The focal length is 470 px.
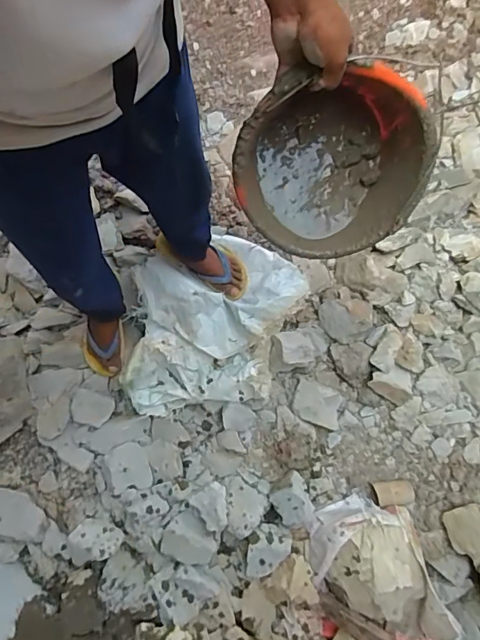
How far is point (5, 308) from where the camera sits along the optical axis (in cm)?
133.3

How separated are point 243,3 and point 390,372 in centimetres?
125.3

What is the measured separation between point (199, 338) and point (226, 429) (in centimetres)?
25.5

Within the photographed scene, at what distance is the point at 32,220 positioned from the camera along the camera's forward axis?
0.709 metres

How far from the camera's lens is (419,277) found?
1356 mm

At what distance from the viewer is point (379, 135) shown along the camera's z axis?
653 mm

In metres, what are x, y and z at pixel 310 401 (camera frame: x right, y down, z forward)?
(0.185, 0.215, 1.296)

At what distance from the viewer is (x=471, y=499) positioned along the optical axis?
4.113 ft

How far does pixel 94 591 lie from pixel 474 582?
3.032 feet

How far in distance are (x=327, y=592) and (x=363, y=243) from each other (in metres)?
0.963

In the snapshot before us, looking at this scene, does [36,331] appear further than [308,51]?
Yes

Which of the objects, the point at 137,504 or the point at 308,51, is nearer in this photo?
the point at 308,51

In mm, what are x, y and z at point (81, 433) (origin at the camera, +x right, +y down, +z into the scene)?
(-424, 299, 1249)

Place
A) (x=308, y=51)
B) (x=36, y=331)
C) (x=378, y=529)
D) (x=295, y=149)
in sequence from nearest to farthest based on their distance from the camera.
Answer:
(x=308, y=51)
(x=295, y=149)
(x=378, y=529)
(x=36, y=331)

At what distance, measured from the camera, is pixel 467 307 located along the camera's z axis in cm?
131.9

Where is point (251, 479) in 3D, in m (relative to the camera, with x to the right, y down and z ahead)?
(0.026, 0.426, 1.299)

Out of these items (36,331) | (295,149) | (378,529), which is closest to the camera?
(295,149)

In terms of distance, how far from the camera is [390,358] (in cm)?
126.7

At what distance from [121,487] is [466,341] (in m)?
1.001

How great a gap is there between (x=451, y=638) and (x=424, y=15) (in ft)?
6.013

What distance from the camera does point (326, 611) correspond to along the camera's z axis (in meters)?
1.203

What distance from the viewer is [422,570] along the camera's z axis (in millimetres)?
1156

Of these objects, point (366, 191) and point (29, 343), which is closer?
point (366, 191)
